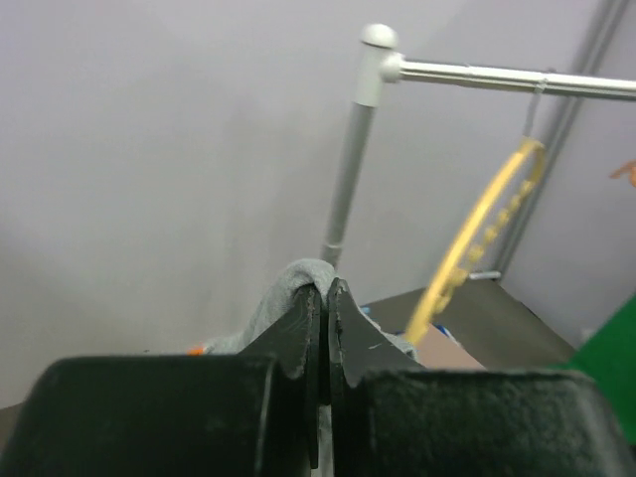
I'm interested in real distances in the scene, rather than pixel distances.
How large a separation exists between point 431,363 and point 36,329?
2.289 feet

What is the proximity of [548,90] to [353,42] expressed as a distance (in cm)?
28.3

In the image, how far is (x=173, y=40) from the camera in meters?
0.440

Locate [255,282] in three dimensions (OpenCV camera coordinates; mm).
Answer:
(-122, 79, 704)

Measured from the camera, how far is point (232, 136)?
0.536 meters

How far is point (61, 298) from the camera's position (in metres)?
0.557

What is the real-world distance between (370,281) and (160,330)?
428mm

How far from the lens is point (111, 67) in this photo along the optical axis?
42.9 cm

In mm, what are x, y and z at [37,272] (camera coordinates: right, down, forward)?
(-389, 46, 522)

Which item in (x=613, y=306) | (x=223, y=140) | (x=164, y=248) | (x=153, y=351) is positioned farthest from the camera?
(x=613, y=306)

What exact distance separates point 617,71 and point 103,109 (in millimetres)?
851

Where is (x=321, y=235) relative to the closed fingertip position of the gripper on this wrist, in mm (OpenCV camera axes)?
(-4, -27, 562)

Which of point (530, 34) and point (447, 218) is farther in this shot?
point (447, 218)

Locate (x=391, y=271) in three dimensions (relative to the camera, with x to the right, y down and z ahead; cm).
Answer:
(15.0, 7.2, 85.8)

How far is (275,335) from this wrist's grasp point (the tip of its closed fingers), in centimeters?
5.9

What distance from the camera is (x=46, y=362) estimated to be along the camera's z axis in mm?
603

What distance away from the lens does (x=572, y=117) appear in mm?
787

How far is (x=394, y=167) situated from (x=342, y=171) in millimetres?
333

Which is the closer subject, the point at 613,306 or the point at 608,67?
the point at 608,67

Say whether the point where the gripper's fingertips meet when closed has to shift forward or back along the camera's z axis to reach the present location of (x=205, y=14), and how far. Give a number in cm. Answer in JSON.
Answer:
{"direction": "forward", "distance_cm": 28.9}

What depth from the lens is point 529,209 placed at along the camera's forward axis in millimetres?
913

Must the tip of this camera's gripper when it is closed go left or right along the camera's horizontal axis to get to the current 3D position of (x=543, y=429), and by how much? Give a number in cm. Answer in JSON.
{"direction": "right", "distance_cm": 1.6}

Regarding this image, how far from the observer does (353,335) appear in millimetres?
91

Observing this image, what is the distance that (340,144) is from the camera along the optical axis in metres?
0.622

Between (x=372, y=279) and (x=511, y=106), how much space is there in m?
0.440

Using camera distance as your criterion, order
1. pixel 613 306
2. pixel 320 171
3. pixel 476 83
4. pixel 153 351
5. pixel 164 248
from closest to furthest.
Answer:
1. pixel 476 83
2. pixel 164 248
3. pixel 320 171
4. pixel 153 351
5. pixel 613 306

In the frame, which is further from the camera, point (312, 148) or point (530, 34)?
point (530, 34)
